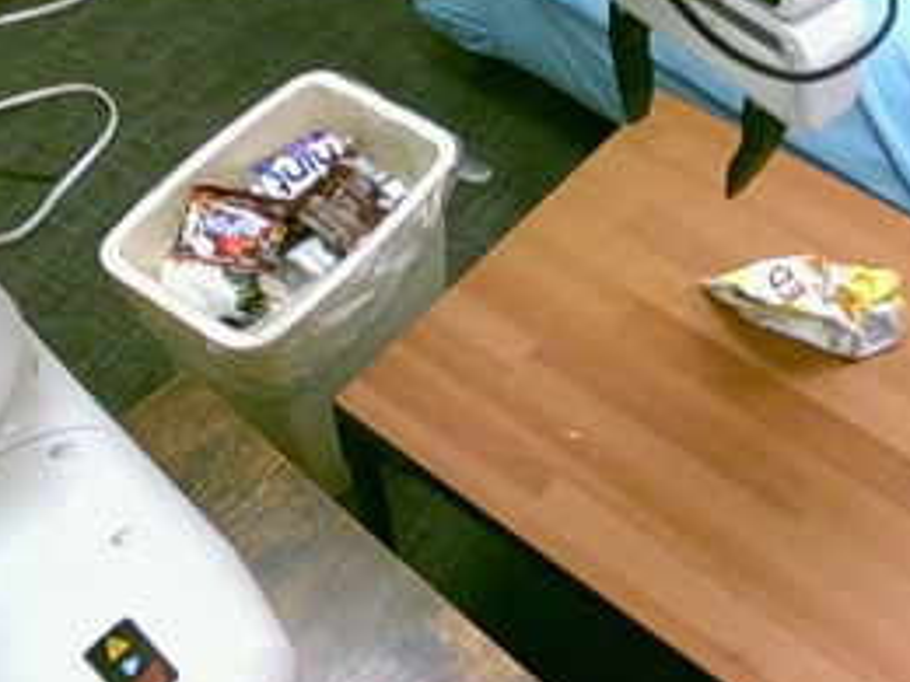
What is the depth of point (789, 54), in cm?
71.5
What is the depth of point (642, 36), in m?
0.83
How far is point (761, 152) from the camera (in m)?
0.81
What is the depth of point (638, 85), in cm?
85.6
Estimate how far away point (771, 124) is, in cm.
78.6
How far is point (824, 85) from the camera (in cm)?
71.0
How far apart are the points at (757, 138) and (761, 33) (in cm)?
8.1
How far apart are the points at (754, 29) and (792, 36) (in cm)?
3.9
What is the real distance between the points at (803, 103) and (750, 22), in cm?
5.2
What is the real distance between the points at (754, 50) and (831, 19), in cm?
5.5
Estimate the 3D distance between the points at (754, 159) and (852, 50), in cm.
11.8
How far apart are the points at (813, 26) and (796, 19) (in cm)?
1.0
